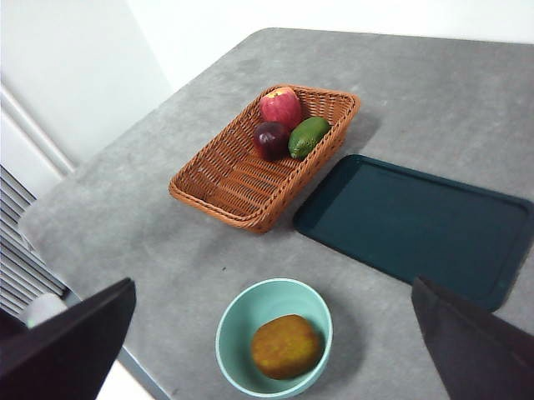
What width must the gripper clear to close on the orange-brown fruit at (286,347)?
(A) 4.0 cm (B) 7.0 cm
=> B
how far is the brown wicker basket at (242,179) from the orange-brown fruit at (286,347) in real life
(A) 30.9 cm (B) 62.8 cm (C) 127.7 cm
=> A
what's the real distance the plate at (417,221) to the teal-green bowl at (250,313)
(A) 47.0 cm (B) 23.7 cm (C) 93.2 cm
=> B
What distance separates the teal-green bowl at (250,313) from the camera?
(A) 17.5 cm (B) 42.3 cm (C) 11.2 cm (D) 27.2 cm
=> B
